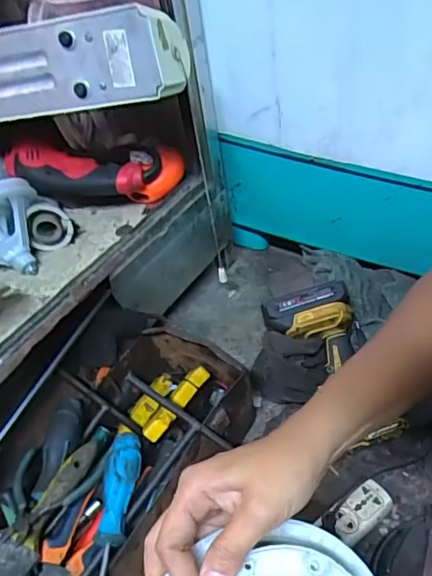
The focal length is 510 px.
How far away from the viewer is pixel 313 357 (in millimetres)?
643

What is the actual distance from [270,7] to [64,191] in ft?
1.127

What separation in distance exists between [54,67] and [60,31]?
0.120 feet

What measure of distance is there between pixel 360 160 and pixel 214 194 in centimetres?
23.2

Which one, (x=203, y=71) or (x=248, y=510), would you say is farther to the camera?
(x=203, y=71)

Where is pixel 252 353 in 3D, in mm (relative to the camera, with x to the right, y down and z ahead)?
(60, 103, 772)

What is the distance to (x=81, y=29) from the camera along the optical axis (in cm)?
56.4

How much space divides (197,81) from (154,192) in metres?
0.155

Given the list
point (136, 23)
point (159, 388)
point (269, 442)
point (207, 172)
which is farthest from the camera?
point (207, 172)

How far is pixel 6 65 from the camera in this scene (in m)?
0.615

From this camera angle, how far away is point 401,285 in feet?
2.359

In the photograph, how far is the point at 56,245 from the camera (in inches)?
28.21

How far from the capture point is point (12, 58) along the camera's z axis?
61.0 cm

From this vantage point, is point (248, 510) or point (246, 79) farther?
point (246, 79)

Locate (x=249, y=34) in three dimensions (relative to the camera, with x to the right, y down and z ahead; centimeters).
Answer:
(4.7, -29.7, 64.1)

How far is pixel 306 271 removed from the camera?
79.5 cm

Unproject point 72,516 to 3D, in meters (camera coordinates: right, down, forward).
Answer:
(-0.138, 0.228, 0.510)

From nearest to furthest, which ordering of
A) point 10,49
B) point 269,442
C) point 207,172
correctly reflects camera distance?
point 269,442 < point 10,49 < point 207,172

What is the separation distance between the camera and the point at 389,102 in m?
0.600

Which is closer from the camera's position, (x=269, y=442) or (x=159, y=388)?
(x=269, y=442)

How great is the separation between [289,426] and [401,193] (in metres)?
0.454

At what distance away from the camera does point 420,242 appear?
27.53 inches

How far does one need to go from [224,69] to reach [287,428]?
0.511 metres
